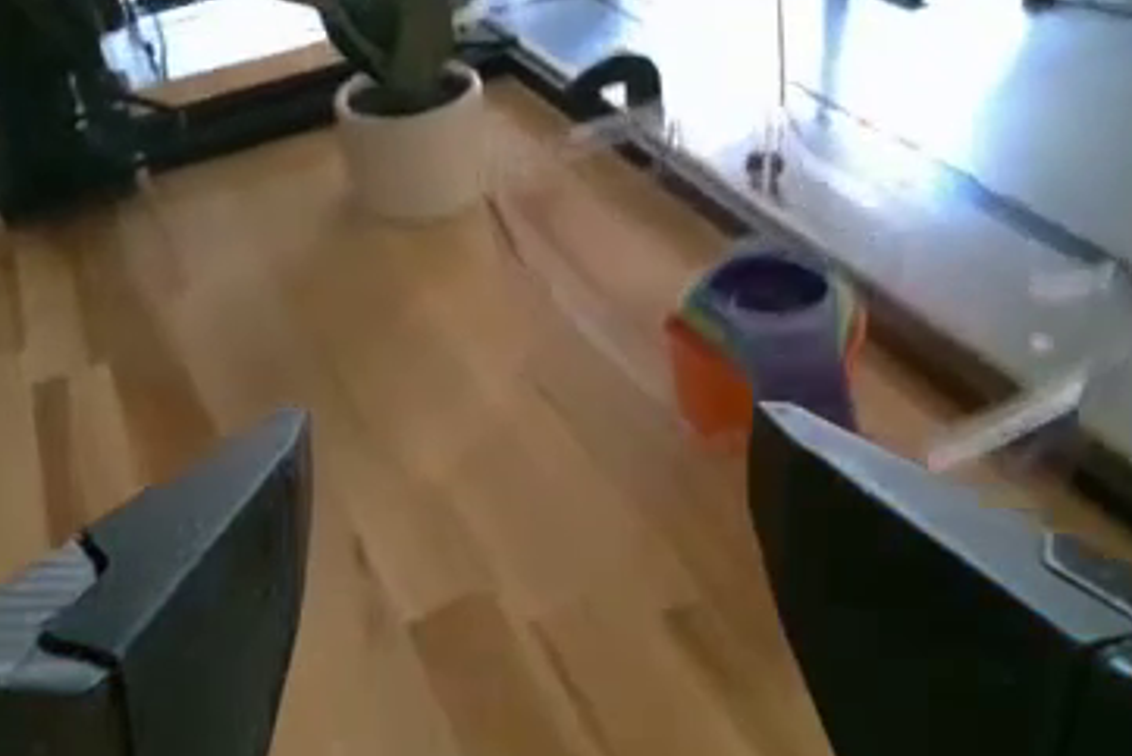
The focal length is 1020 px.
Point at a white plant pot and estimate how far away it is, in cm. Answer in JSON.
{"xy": [415, 158], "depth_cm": 64.7}
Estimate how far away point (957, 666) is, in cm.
7.0
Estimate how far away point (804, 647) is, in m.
0.09
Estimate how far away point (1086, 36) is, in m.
2.68
